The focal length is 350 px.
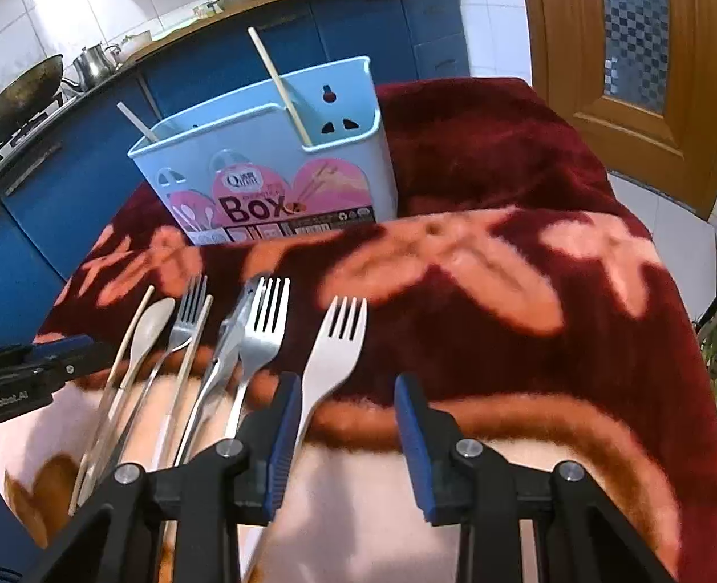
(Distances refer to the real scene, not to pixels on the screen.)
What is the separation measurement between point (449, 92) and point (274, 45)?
548mm

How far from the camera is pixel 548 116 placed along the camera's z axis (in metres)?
0.292

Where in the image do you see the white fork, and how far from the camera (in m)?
(333, 348), 0.178 m

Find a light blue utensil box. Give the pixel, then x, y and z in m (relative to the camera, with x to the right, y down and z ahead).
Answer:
(277, 166), at (-0.052, -0.080, 0.211)

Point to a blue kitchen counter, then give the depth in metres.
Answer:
(231, 47), 0.607 metres

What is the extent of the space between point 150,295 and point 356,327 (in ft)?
0.582

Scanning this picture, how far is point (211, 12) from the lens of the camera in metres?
0.823

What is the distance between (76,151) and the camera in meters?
0.477

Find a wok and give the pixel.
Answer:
(13, 98)

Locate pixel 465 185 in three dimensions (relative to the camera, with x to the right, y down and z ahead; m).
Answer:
(0.087, -0.086, 0.266)

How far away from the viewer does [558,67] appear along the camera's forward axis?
962mm

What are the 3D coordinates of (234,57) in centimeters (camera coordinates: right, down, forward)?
(-27.6, -53.0, 62.5)

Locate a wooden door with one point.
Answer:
(631, 12)

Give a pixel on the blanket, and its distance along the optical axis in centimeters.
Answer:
(516, 297), 17.2 centimeters

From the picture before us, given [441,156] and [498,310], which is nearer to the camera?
[498,310]

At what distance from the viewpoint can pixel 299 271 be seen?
0.226 metres

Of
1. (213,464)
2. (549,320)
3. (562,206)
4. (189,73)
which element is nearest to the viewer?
(213,464)

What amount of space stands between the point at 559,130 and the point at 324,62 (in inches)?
29.81

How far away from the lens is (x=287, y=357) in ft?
0.600

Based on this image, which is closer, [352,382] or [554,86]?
[352,382]

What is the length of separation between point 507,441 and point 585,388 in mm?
45

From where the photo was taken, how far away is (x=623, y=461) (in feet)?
0.342

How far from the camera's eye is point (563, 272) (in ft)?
0.570
